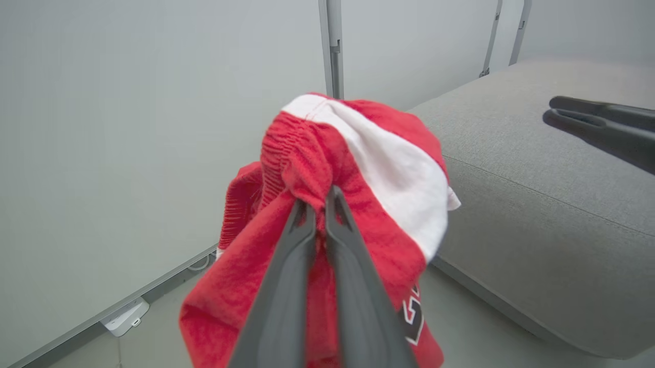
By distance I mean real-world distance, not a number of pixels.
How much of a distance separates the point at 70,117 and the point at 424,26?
3.408ft

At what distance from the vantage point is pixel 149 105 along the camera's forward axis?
1.535 feet

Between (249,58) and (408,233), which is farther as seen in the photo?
(249,58)

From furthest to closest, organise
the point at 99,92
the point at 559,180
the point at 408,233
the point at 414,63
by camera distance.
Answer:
the point at 414,63
the point at 99,92
the point at 559,180
the point at 408,233

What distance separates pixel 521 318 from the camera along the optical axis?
43.2cm

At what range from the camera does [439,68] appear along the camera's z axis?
1.085 meters

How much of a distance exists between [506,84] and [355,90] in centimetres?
41.5

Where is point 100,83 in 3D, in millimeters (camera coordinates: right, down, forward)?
(-378, -155, 409)

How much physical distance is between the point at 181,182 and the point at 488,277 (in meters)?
0.649

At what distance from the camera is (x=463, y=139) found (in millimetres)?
463

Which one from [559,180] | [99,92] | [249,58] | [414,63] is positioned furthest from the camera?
[414,63]

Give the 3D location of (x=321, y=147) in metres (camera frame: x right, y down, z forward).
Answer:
(-0.001, -0.010, 0.090)

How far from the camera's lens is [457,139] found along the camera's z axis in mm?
468

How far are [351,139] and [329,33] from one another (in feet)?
2.261

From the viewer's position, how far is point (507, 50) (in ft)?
4.217

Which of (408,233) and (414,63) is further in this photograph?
(414,63)

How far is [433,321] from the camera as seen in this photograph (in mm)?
531

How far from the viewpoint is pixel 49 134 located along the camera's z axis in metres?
0.389

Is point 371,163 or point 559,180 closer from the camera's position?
point 371,163

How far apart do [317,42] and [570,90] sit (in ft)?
2.033

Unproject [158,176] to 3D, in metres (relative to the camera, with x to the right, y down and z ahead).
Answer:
(-0.350, 0.002, 0.524)

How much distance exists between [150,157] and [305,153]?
53.9 centimetres

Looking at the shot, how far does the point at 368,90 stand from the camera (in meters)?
0.852
